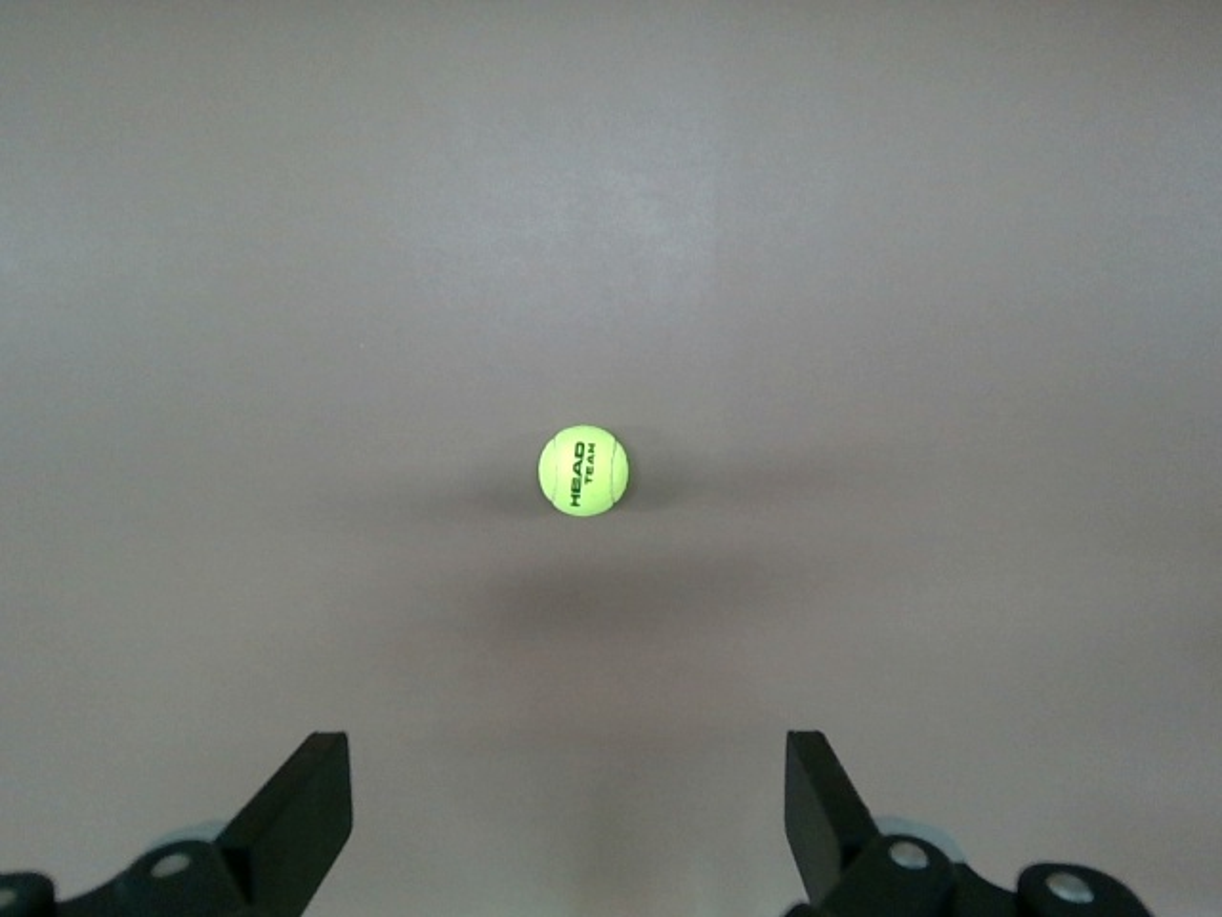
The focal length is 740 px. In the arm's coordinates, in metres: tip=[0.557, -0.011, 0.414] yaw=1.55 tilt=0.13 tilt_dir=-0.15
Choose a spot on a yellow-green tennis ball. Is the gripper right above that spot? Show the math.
Yellow-green tennis ball: at (583, 463)
Where the gripper would land: (610, 440)
Offset right in the picture ≈ -0.019 m
Offset up in the picture ≈ -0.012 m
Picture right, in the arm's axes = (cos(yaw), sin(yaw)) = (cos(1.55), sin(1.55)) = (0.021, 1.000)
Picture up, in the arm's axes = (-sin(yaw), cos(yaw)) = (-1.000, 0.021)
Move = offset right × picture right + offset up × picture up = -0.019 × (0.021, 1.000) + (-0.012) × (-1.000, 0.021) = (0.012, -0.019) m
New position = tip + move = (0.557, -0.011) + (0.012, -0.019) = (0.569, -0.030) m
Length of the move = √(0.012² + (-0.019)²) = 0.022 m
Lined up (within 0.02 m)? 0.022 ≥ 0.02, so no
